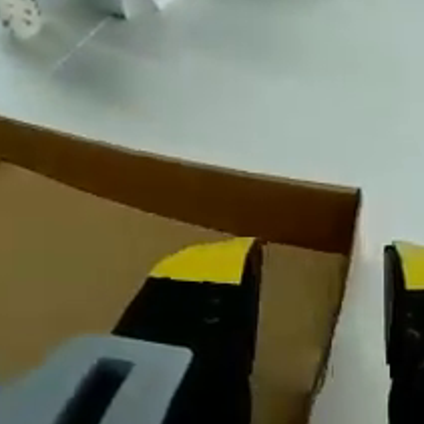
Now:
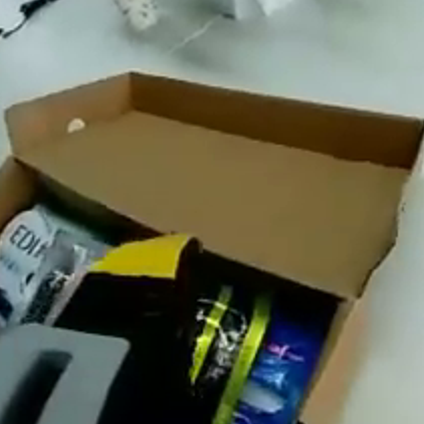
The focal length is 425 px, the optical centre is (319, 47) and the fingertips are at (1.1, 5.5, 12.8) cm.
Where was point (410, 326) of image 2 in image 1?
out of view
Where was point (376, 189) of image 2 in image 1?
[309, 285]
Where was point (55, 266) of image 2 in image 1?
out of view
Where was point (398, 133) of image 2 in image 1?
[326, 204]
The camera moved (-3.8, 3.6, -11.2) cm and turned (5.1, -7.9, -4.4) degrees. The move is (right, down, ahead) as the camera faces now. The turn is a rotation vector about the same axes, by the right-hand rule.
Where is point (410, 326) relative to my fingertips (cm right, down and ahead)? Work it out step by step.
In image 1: out of view, so can't triangulate
Estimated depth ≈ 21.7 cm
Right of the camera ≈ 5.6 cm
Down from the camera ≈ 17.2 cm
Offset = (right, down, depth) - fingertips = (5.6, 17.2, 21.7) - (1.1, 5.5, 12.8) = (4.5, 11.7, 8.9) cm
Would the fingertips close on that exact spot? no
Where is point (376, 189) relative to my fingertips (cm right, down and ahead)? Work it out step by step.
In image 1: (309, 285)
Lens distortion: too large to triangulate
Estimated depth ≈ 27.4 cm
Right of the camera ≈ 3.9 cm
Down from the camera ≈ 9.6 cm
Offset = (right, down, depth) - fingertips = (3.9, 9.6, 27.4) - (1.1, 5.5, 12.8) = (2.8, 4.1, 14.6) cm
Would the fingertips close on that exact spot? no
